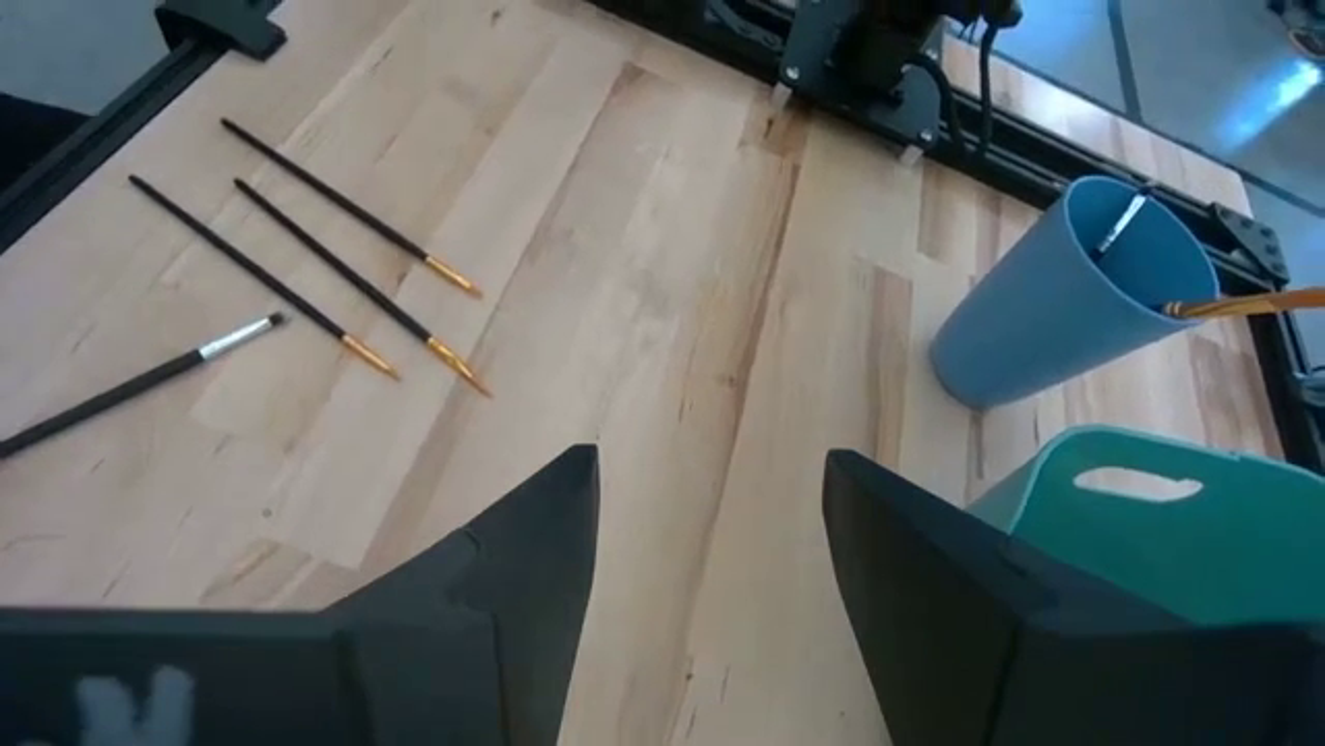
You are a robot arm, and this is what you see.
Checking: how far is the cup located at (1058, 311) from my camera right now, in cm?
About 31.7 cm.
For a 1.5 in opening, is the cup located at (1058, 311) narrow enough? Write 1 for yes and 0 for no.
0
